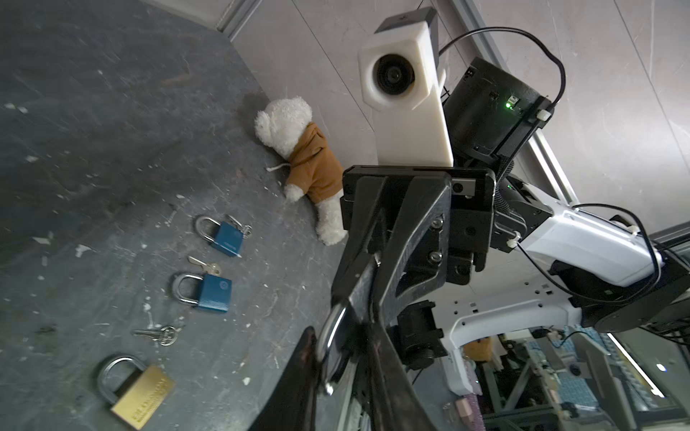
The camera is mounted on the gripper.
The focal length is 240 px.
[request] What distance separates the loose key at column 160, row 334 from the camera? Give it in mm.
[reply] 233 millimetres.
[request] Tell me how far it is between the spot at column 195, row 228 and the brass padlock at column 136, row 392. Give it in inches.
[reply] 6.4 inches.
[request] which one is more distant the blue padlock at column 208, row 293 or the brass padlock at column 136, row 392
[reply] The blue padlock.
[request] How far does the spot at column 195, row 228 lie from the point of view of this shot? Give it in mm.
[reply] 311 millimetres.
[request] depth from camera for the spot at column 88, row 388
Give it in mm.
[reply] 184 millimetres.
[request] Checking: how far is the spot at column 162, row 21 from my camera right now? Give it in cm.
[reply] 44.6 centimetres.
